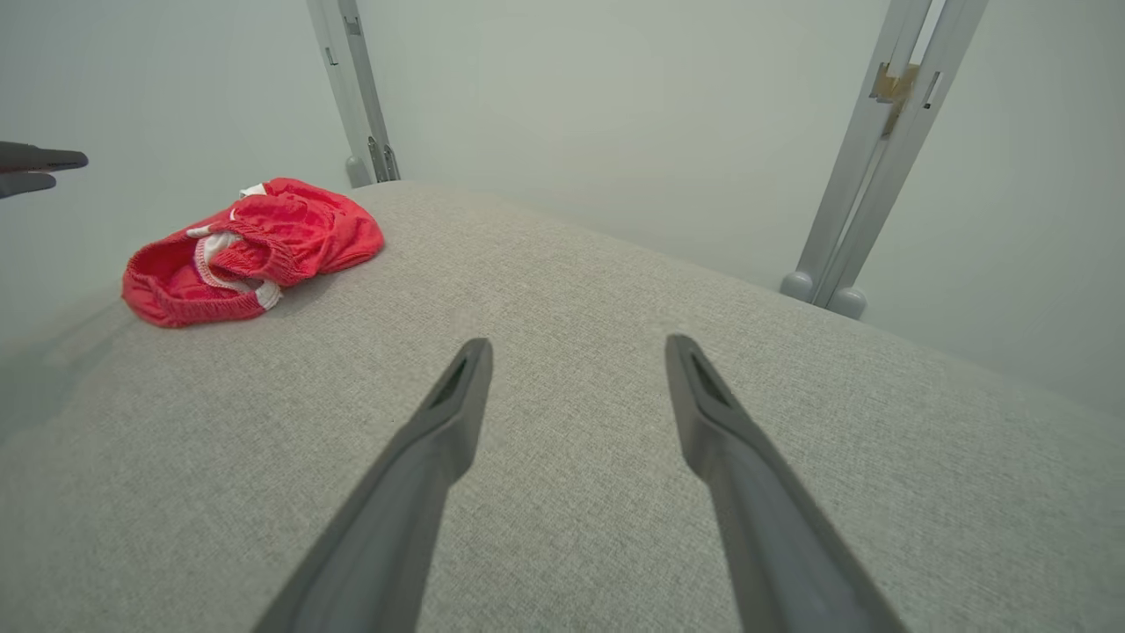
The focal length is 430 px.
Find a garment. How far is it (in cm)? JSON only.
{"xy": [294, 231], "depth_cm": 34.6}
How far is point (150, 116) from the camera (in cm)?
66.5
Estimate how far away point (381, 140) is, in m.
1.054
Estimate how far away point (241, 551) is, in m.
0.190
